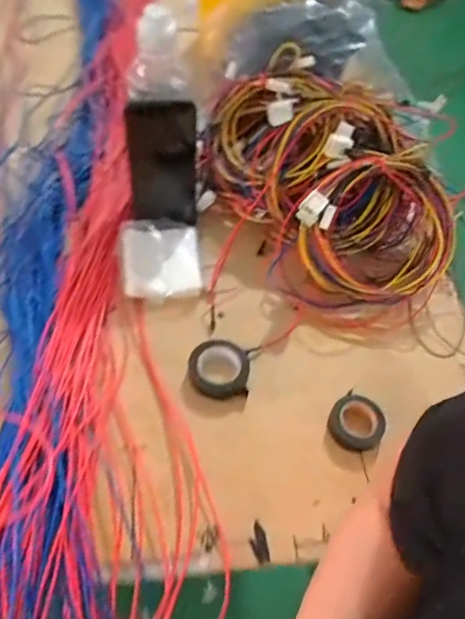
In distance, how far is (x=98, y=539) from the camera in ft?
1.477

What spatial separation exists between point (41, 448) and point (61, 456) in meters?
0.019

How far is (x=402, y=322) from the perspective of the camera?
60.8cm

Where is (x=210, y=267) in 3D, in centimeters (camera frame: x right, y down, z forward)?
(-2.6, -4.9, 63.8)

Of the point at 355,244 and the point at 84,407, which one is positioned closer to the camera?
the point at 84,407

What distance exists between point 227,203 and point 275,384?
0.240 metres

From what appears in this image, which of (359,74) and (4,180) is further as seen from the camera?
(359,74)

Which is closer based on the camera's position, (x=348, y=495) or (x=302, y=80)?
(x=348, y=495)

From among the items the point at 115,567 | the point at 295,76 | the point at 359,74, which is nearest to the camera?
the point at 115,567

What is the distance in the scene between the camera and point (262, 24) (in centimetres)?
67.1

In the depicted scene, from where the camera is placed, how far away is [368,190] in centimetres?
62.0

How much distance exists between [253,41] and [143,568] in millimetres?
618

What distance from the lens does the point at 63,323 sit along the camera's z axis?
0.566m

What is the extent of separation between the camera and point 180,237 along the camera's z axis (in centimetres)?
62.1

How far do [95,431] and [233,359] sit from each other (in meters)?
0.152

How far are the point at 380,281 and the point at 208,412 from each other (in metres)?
0.261

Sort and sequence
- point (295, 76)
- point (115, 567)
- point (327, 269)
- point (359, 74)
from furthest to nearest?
point (359, 74) → point (295, 76) → point (327, 269) → point (115, 567)

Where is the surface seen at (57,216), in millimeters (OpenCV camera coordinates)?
(-204, -108, 631)

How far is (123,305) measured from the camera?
1.955ft

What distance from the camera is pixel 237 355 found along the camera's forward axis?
21.86 inches

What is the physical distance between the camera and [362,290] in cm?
59.9

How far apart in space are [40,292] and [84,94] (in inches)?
12.72

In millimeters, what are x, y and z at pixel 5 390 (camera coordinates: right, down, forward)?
(-219, 78, 517)
